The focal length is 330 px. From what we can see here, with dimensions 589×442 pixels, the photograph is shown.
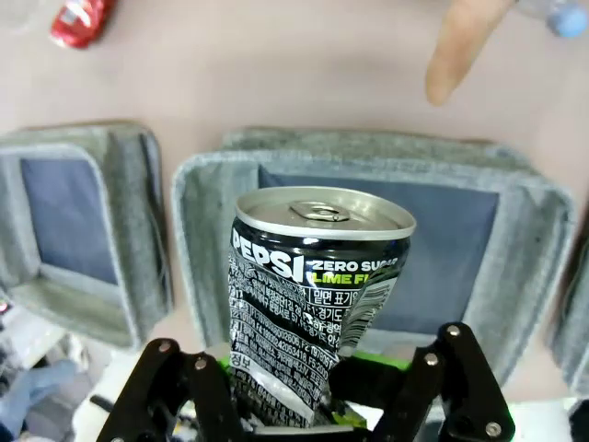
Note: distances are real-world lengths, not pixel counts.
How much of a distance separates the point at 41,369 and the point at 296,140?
8.240 ft

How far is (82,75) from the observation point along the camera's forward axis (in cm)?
28.5

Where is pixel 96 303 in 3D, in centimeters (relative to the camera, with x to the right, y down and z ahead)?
(-25.6, 9.6, 38.0)

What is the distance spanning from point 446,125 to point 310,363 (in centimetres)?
22.3

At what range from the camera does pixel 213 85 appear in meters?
0.268

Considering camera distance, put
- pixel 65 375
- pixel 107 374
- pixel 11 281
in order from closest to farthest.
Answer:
pixel 11 281 → pixel 107 374 → pixel 65 375

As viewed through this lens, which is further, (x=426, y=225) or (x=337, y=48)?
(x=426, y=225)

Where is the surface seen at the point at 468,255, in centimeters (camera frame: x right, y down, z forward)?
(15.9, 2.3, 27.5)

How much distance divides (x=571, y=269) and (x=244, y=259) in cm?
34.1

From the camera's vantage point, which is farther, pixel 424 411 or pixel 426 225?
pixel 426 225

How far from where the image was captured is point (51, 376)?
5.732 feet

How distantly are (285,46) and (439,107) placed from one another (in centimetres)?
13.2

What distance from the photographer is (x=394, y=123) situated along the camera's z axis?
9.89 inches

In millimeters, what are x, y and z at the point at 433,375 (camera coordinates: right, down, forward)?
(44, 45, 91)

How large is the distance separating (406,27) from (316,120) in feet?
0.352

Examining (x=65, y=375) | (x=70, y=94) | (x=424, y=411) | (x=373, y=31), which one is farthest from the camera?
(x=65, y=375)

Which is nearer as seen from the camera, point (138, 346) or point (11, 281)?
point (138, 346)

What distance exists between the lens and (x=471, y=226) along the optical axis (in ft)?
0.865

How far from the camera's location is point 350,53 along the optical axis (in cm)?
23.6

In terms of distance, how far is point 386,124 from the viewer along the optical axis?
0.253 m

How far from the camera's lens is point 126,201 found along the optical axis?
0.263 metres

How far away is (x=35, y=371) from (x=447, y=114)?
2592 mm

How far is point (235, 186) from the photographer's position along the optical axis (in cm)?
28.4
